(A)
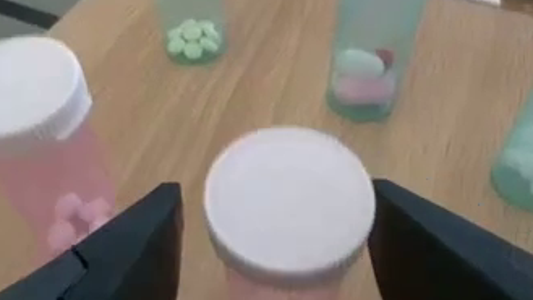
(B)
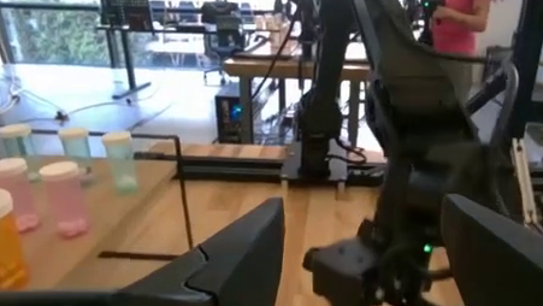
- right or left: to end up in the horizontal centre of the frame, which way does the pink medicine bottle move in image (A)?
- right
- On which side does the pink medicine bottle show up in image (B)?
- left
